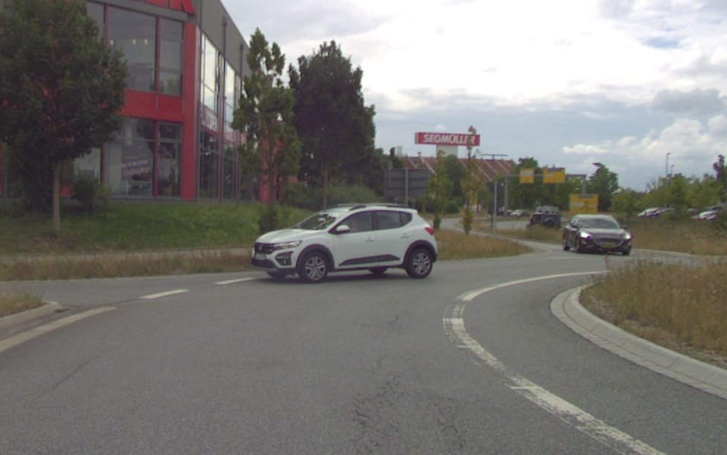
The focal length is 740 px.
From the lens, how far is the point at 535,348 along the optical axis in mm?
8479

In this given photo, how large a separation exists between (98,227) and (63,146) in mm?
3895

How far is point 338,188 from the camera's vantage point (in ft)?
158

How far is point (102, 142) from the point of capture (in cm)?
2101

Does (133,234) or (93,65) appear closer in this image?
(93,65)

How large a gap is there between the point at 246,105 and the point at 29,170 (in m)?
9.49

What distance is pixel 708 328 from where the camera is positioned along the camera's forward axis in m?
8.32

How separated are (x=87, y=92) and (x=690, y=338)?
1680cm

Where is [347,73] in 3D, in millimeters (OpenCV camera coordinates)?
(-730, -6401, 31914)

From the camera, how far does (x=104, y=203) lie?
86.5 ft

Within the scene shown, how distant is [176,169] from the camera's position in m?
33.1

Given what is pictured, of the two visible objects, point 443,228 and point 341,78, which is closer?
point 443,228

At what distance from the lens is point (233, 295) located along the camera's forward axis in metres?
13.6

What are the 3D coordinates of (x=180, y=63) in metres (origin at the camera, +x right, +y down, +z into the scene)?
(-8.40, -7.40, 33.24)

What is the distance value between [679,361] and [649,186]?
74.8m

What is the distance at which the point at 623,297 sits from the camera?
11250 mm

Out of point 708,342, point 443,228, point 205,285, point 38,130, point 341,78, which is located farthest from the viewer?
point 341,78

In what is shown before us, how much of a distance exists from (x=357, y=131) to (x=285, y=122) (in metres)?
11.9

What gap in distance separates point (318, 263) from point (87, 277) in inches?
210

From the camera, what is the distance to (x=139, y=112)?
30.8 m

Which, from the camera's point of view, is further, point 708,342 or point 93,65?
point 93,65

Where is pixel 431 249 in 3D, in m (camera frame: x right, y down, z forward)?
(1.38, 0.46, 16.39)

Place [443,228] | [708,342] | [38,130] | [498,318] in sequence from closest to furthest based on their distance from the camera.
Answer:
[708,342] < [498,318] < [443,228] < [38,130]
